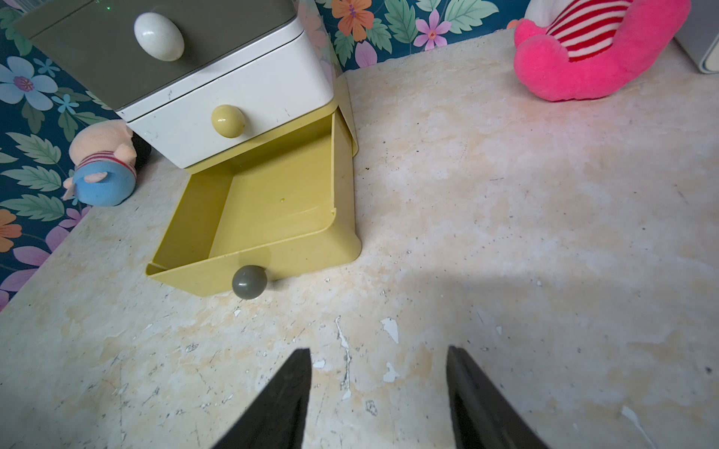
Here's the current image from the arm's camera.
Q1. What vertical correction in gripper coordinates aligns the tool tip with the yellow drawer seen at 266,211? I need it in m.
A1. 0.046m down

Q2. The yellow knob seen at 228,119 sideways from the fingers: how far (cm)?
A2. 13.5cm left

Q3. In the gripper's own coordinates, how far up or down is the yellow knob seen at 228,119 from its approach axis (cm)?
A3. 6.1cm up

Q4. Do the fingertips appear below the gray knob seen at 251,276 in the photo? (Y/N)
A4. Y

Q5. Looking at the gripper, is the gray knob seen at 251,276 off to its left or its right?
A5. left

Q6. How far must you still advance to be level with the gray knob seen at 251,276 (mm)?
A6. 114mm

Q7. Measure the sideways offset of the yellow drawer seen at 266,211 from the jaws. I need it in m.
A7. 0.136m left

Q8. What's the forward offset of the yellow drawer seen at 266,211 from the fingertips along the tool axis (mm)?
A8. 226mm

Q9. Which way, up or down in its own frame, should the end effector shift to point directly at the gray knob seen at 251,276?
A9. down

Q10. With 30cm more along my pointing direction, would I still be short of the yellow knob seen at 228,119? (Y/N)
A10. N

